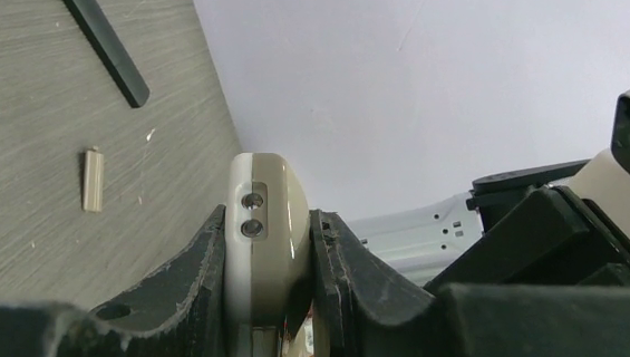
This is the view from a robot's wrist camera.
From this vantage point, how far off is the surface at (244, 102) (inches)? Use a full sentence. The camera is separated from the surface at (244, 102) by 33.9 inches.
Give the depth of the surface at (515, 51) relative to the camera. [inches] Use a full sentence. The distance between the lens and the surface at (515, 51) is 31.3 inches.
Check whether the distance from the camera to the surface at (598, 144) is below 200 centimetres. Yes
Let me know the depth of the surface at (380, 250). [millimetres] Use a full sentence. The distance between the lens and the surface at (380, 250) is 557 millimetres.
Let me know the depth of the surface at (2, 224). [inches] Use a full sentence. Looking through the camera, the surface at (2, 224) is about 13.2 inches away.
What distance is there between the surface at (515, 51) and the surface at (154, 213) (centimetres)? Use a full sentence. In the real scene, the surface at (515, 51) and the surface at (154, 213) are separated by 62.1 centimetres, point to point.
